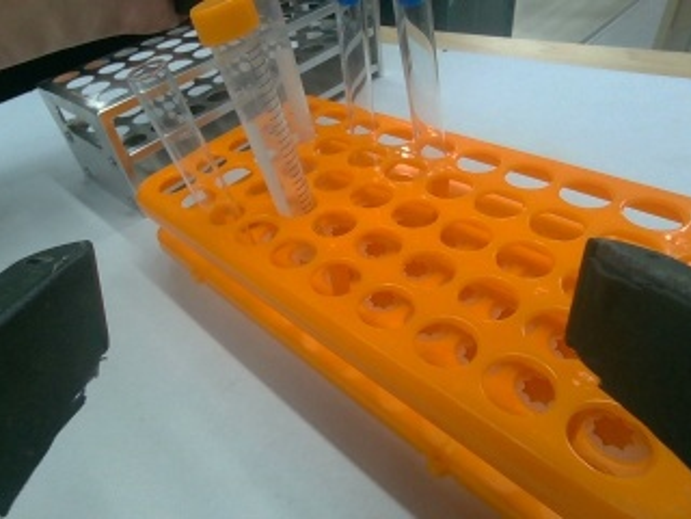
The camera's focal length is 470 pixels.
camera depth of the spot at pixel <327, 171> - 22cm
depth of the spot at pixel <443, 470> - 14cm
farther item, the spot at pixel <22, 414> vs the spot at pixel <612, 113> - The spot at pixel <612, 113>
